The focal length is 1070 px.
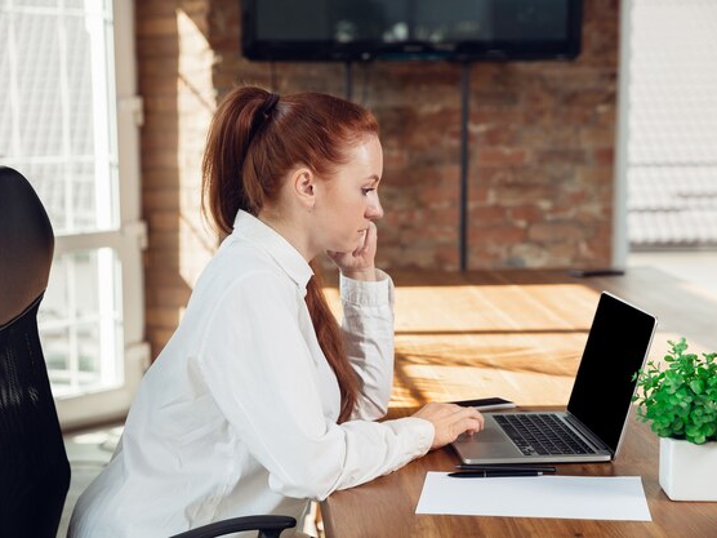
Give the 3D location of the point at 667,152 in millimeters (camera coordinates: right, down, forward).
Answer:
(1762, -662, 6104)

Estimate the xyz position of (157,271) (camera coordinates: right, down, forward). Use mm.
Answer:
(-918, 12, 4923)

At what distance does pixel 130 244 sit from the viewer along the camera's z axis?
4.80 m

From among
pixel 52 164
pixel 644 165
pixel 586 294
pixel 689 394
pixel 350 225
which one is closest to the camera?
pixel 689 394

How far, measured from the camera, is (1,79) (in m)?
4.31

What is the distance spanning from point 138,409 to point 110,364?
3.29 metres

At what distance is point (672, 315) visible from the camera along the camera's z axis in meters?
2.87

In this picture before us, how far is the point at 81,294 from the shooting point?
471cm

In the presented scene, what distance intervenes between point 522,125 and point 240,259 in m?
3.68

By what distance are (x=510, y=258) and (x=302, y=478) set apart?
150 inches

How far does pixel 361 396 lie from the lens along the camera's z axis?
193 centimetres

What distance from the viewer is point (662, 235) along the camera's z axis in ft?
22.8

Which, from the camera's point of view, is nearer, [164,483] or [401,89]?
[164,483]

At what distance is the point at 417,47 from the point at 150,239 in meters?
1.49

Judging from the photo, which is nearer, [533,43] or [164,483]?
[164,483]

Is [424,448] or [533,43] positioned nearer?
[424,448]

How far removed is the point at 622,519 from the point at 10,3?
3681 millimetres

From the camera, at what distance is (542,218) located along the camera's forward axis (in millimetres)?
5148

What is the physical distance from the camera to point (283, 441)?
4.70 ft

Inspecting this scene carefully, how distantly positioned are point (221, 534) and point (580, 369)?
0.72 metres

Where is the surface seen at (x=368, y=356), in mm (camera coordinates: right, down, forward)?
(18, 159, 1942)

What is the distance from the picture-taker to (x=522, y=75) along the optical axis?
16.5ft

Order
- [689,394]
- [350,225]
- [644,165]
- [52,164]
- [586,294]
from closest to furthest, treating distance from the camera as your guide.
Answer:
[689,394] → [350,225] → [586,294] → [52,164] → [644,165]
